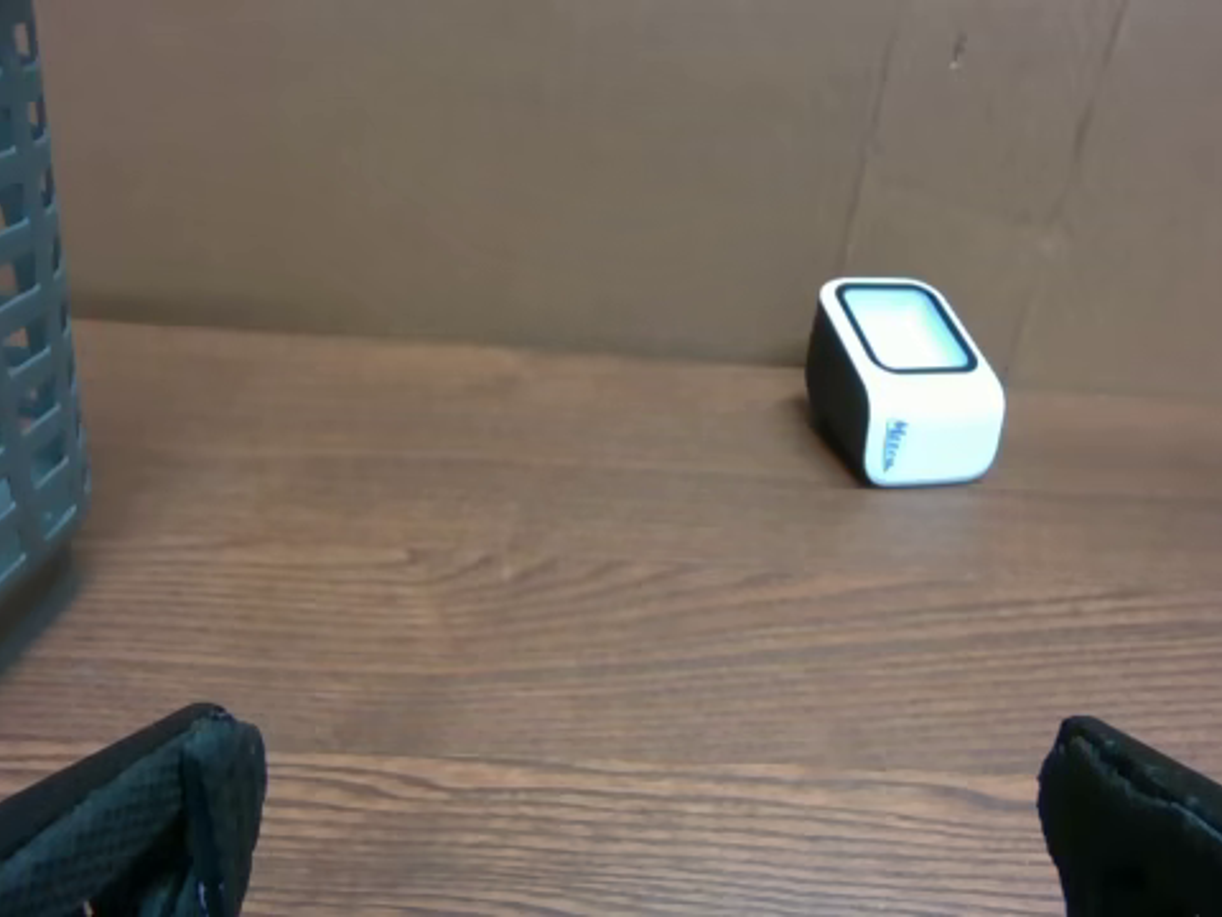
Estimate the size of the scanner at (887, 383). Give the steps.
True size ≈ 11.7 cm
Opposite edges: (805, 383), (999, 383)
Size in pixels = 999 - 805 = 194 px
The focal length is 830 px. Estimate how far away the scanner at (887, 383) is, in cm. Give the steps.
Distance from the camera = focal length × true size / size in pixels = 830 × 11.7 / 194 = 50.1 cm
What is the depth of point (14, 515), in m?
0.29
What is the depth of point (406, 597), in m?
0.37
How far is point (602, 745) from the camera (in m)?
0.31
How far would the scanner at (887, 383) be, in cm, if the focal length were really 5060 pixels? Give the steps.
Distance from the camera = focal length × true size / size in pixels = 5060 × 11.7 / 194 = 305.2 cm
